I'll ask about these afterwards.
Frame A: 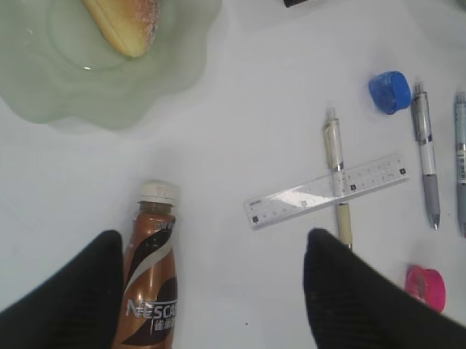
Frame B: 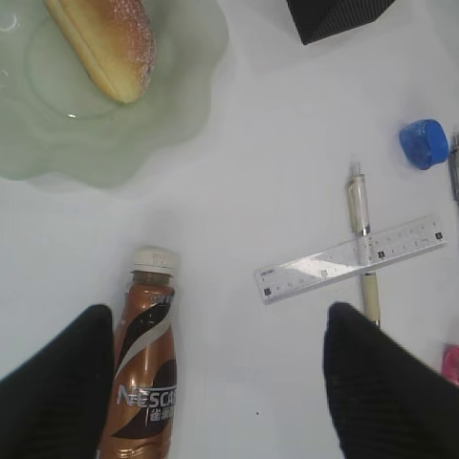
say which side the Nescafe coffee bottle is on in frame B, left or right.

Left

